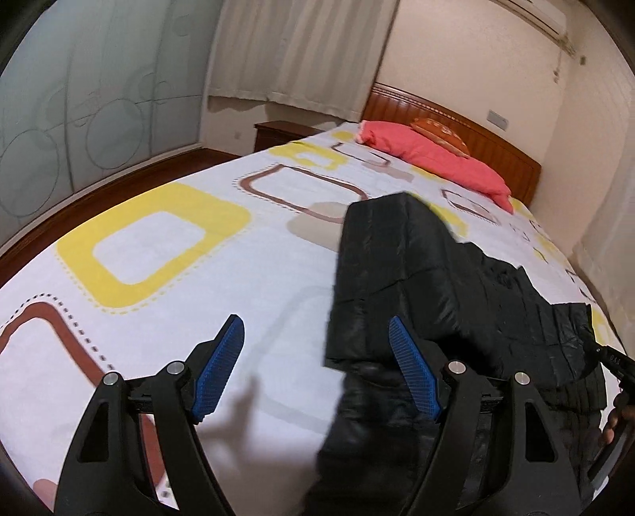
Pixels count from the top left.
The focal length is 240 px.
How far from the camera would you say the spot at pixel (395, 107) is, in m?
1.398 m
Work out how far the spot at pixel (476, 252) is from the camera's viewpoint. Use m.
0.423 m
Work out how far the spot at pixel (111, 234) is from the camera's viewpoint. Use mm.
269 mm
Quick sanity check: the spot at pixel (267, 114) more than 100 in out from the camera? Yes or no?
no
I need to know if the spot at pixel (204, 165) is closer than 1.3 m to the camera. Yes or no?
no
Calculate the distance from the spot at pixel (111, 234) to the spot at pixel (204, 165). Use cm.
182.8 cm
